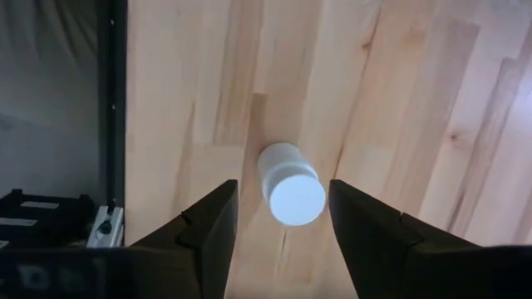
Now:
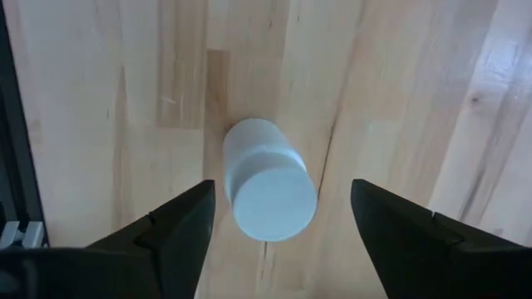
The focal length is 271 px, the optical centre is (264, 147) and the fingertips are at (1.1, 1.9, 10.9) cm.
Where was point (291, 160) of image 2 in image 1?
[310, 171]
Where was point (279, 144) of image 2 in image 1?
[299, 162]
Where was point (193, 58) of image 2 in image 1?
[242, 98]
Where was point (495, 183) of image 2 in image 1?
[474, 204]
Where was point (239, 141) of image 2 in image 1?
[270, 158]
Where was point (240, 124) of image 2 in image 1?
[272, 146]
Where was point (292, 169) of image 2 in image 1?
[307, 177]
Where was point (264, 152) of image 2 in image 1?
[288, 166]
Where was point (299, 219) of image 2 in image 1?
[312, 212]
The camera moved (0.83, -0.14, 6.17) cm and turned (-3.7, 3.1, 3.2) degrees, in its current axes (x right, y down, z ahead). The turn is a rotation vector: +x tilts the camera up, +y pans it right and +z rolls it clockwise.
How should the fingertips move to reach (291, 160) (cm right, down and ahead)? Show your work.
Match in image 1: (310, 171)
Lens distortion: small
Without the rotation = (310, 171) rotated by (3.7, -3.1, -3.2) degrees = (296, 151)
Shift in y = 151 - 160 = -9 px, too small to triangulate
Depth ≈ 11.0 cm
Right of the camera = (x - centre x) × depth / focal length = (291 - 264) × 11.0 / 271 = 1.1 cm
Down from the camera = (y - centre y) × depth / focal length = (160 - 147) × 11.0 / 271 = 0.5 cm
From the fingertips = (right, down, depth) - fingertips = (1.1, 0.5, 11.0) - (1.1, 1.9, 10.9) = (0.0, -1.4, 0.1) cm
Would the fingertips close on that exact spot? maybe
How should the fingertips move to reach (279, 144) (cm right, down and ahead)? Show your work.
Match in image 1: (299, 162)
Lens distortion: small
Without the rotation = (299, 162) rotated by (3.7, -3.1, -3.2) degrees = (284, 143)
Shift in x = 284 - 279 = 5 px, too small to triangulate
Depth ≈ 12.7 cm
Right of the camera = (x - centre x) × depth / focal length = (279 - 264) × 12.7 / 271 = 0.7 cm
Down from the camera = (y - centre y) × depth / focal length = (144 - 147) × 12.7 / 271 = -0.1 cm
From the fingertips = (right, down, depth) - fingertips = (0.7, -0.1, 12.7) - (1.1, 1.9, 10.9) = (-0.4, -2.0, 1.8) cm
Would the fingertips close on that exact spot? no
